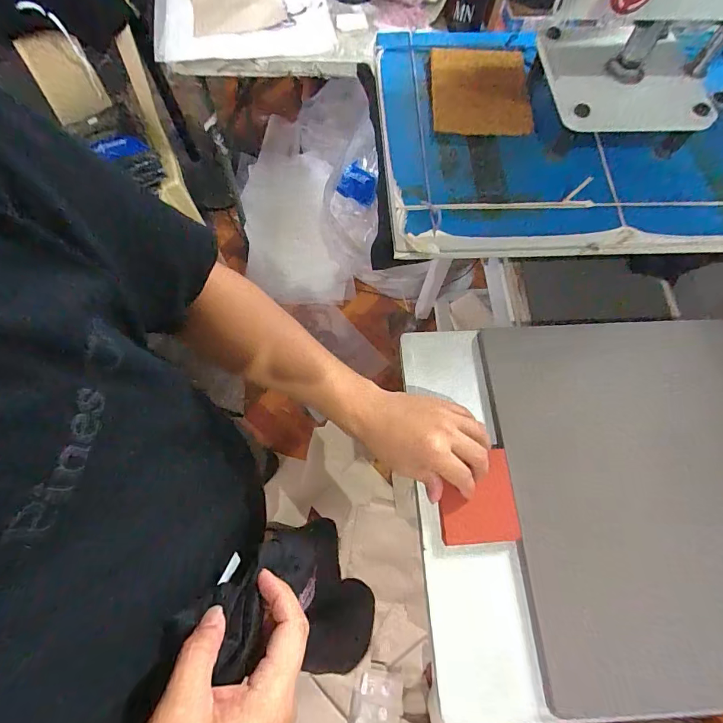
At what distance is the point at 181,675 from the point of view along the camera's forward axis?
0.752 feet

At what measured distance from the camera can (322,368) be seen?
379 millimetres

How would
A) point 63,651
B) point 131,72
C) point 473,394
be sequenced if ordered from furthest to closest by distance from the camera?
point 131,72 → point 473,394 → point 63,651

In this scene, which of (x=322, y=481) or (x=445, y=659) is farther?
(x=322, y=481)

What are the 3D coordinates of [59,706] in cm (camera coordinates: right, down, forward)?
(-17.1, 19.5, 22.8)

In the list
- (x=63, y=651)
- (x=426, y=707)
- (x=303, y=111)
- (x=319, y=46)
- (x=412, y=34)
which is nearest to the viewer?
(x=63, y=651)

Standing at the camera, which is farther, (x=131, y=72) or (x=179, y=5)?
(x=131, y=72)

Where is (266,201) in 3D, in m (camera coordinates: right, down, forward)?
(-0.421, -0.710, 1.739)

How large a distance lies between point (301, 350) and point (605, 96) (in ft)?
1.566

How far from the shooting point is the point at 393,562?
1192mm

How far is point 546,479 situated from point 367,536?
34.93 inches

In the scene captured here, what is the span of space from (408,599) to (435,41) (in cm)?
128.9

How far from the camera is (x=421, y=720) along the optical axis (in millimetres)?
1052

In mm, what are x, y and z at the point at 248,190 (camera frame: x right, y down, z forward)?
(-509, -770, 1759)

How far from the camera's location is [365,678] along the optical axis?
1051 millimetres

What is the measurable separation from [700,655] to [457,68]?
765 mm

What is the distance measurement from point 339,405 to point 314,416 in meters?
0.975

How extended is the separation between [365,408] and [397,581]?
3.207 feet

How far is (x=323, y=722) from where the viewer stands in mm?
1005

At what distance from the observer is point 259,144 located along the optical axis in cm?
186.9

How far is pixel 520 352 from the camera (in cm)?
49.6

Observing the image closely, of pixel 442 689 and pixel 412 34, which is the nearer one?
pixel 442 689

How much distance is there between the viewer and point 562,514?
461mm
